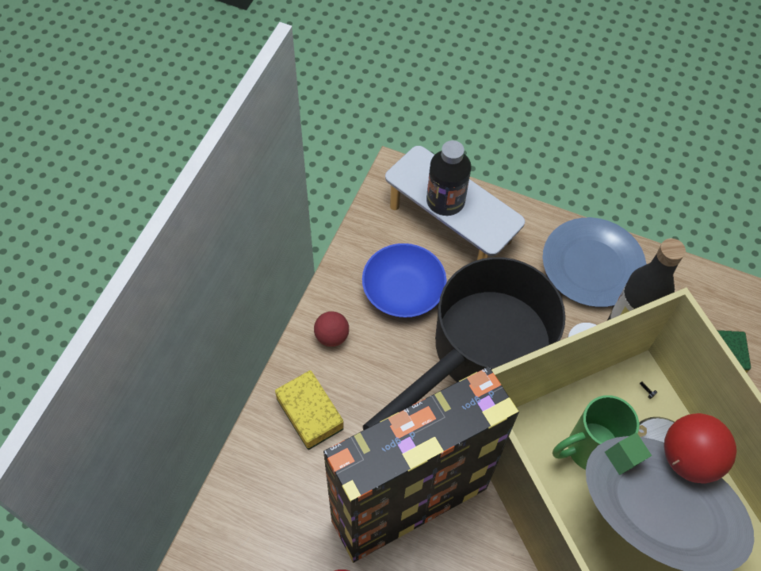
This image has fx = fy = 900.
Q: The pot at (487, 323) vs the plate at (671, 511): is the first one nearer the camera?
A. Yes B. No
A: B.
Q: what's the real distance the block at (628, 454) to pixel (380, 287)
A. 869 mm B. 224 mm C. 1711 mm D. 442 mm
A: D.
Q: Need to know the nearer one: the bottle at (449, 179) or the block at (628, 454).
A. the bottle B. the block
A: B.
